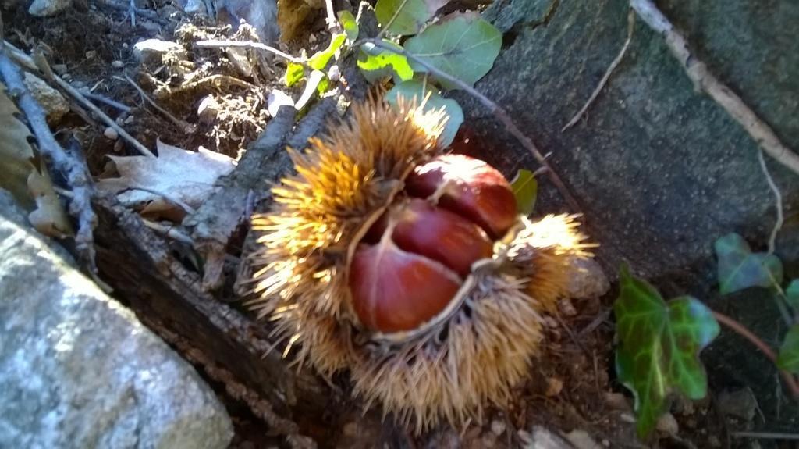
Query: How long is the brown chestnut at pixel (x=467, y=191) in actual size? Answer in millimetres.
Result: approx. 30 mm
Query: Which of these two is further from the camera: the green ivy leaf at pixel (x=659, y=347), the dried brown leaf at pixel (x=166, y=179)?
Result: the dried brown leaf
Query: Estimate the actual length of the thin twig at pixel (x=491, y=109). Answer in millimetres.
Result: approx. 86 mm
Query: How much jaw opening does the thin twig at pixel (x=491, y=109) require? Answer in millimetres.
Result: approx. 3 mm
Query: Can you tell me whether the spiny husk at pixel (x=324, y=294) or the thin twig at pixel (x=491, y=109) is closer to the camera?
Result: the spiny husk
